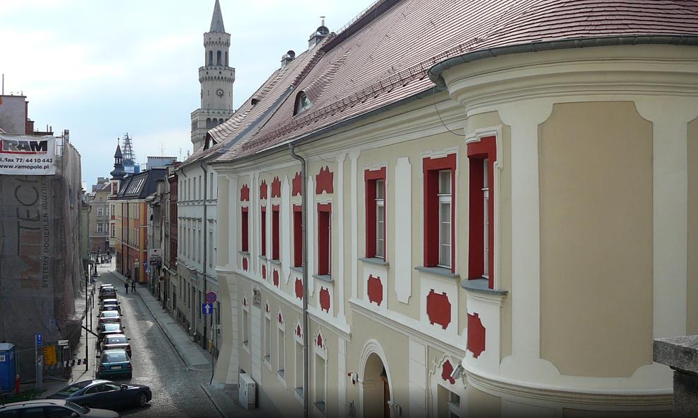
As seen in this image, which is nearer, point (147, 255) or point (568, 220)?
point (568, 220)

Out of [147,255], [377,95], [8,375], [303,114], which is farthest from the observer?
[147,255]

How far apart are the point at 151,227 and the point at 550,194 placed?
63.7m

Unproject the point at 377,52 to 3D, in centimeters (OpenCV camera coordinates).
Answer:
(65, -367, 1783)

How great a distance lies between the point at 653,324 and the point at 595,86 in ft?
8.57

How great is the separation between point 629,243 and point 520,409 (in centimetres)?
214

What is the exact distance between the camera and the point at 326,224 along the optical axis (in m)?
17.3

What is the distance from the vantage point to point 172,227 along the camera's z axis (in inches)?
2099

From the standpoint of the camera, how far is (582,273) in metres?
8.11

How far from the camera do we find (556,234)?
8173mm

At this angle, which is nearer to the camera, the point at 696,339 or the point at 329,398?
the point at 696,339

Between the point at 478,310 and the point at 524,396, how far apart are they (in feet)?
3.72

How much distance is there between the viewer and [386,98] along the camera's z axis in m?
12.4

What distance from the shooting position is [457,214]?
10490mm

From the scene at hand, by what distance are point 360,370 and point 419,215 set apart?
412cm

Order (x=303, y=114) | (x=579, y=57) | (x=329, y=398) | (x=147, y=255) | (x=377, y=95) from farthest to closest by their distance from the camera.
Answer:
1. (x=147, y=255)
2. (x=303, y=114)
3. (x=329, y=398)
4. (x=377, y=95)
5. (x=579, y=57)

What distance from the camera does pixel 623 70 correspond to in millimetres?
7985

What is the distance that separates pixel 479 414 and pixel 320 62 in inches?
781

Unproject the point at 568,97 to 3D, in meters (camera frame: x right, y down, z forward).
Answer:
(2.34, -1.19, 8.12)

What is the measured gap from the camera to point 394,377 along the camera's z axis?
12787 mm

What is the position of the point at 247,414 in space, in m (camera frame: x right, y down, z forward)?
(-3.17, 6.45, 24.10)

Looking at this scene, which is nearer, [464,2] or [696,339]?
[696,339]

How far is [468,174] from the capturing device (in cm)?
995
